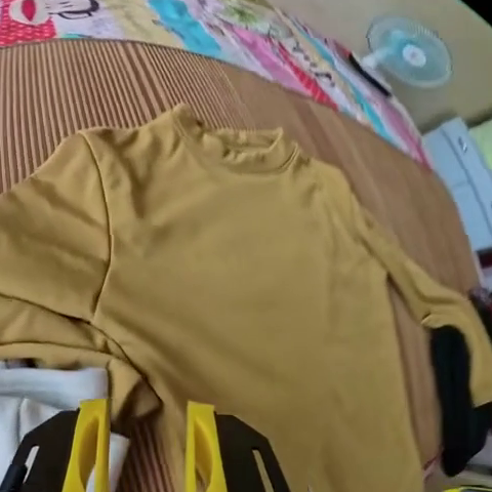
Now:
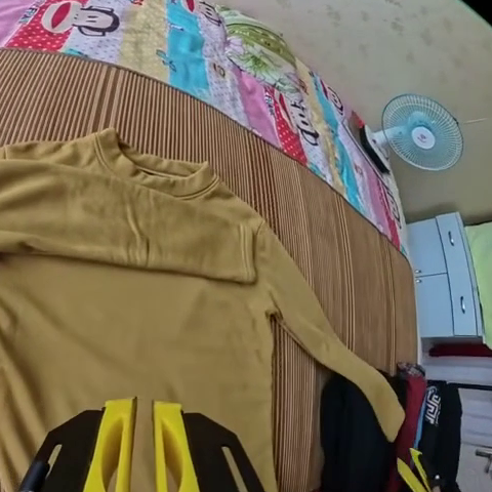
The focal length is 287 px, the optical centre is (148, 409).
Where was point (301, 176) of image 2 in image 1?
[342, 122]
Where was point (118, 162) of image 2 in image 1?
[204, 142]
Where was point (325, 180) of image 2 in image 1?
[357, 120]
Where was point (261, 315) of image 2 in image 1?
[376, 283]
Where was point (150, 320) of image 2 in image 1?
[300, 319]
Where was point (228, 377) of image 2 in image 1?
[370, 359]
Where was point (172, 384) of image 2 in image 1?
[334, 384]
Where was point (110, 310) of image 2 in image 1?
[264, 319]
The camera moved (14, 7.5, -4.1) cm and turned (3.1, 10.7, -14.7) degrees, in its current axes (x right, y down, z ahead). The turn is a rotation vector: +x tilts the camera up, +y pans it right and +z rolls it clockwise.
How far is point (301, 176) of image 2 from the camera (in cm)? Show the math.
Same point in image 1: (342, 122)
Lens distortion: too large to triangulate
Estimated depth ≈ 54.0 cm
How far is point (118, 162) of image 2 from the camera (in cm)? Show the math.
Same point in image 1: (204, 142)
Lens distortion: too large to triangulate
Estimated depth ≈ 32.6 cm
